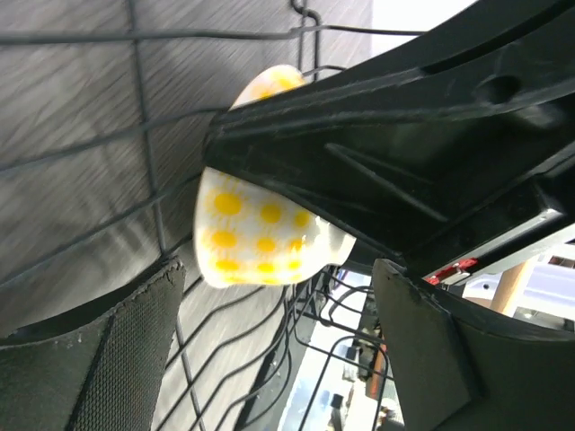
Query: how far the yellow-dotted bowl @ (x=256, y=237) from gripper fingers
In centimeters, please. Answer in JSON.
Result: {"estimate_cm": 1.5}
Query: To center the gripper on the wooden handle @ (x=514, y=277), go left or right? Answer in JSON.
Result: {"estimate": "right"}
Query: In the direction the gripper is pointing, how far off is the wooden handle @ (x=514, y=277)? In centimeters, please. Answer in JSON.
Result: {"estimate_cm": 9.3}
